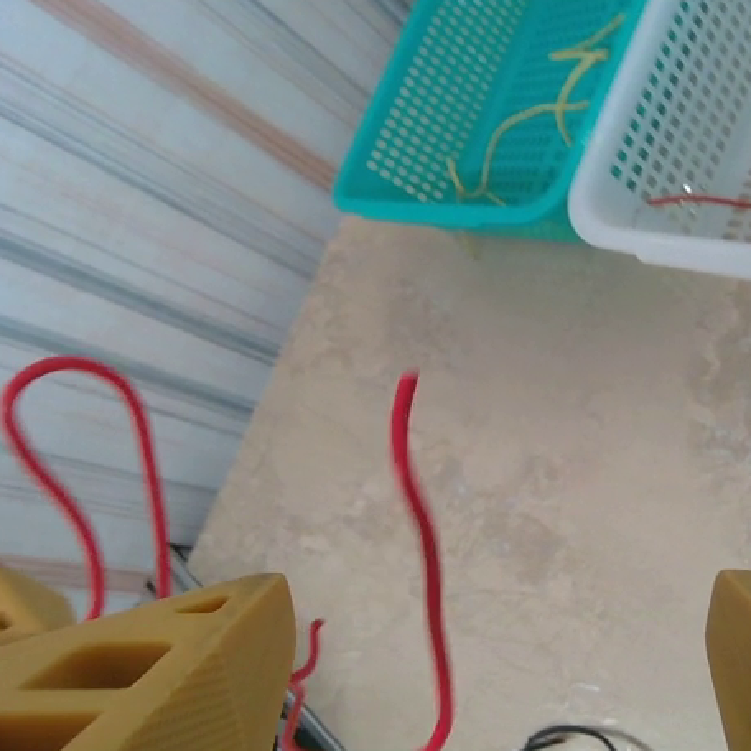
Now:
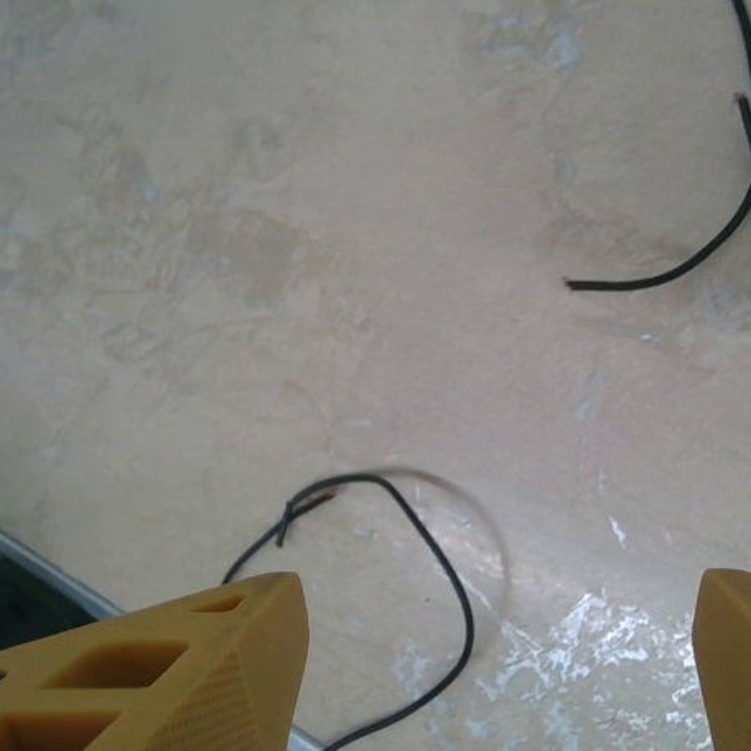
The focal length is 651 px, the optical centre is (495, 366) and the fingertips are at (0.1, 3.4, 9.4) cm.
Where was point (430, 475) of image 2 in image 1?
[639, 741]
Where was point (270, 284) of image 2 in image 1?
[537, 570]
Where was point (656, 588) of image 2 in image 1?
out of view
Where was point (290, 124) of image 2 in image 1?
[565, 465]
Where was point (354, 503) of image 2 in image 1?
[579, 750]
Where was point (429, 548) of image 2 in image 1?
out of view
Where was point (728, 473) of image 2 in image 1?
out of view
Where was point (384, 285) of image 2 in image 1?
[619, 590]
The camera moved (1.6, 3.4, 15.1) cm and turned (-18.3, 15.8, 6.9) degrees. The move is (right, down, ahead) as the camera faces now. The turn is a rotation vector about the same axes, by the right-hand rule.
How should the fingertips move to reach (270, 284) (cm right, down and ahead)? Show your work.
Match in image 1: (537, 570)
Lens distortion: small
With the camera's turn undone = (537, 570) rotated by (18.3, -15.8, -6.9) degrees = (368, 361)
Parallax in x = 368 − 270 = 98 px
Pixels from centre = 368 − 495 = -127 px
Depth = (focal length × move right − pixels from centre × move ahead) ÷ parallax = (651 × 1.6 − (-127) × 15.1) ÷ 98 = (1041.6 − (-1917.7)) ÷ 98 = 2959.3 ÷ 98 = 30.2 cm
Right of the camera = (x − centre x) × depth ÷ focal length = (270 − 495) × 30.2 ÷ 651 = -10.4 cm
Down from the camera = (y − centre y) × depth ÷ focal length = (284 − 366) × 30.2 ÷ 651 = -3.8 cm
Offset = (right, down, depth) − fingertips = (-10.4, -3.8, 30.2) − (0.1, 3.4, 9.4) = (-10.5, -7.2, 20.8) cm
Between the fingers? no
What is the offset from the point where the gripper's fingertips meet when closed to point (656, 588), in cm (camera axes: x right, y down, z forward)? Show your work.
Match in image 1: out of view, so can't triangulate
Depth by eye ≈ 22.5 cm
Right of the camera = (x − centre x) × depth ÷ focal length = (656 − 495) × 22.5 ÷ 651 = 5.6 cm
Down from the camera = (y − centre y) × depth ÷ focal length = (588 − 366) × 22.5 ÷ 651 = 7.7 cm
Offset = (right, down, depth) − fingertips = (5.6, 7.7, 22.5) − (0.1, 3.4, 9.4) = (5.5, 4.3, 13.1) cm
Between the fingers? no
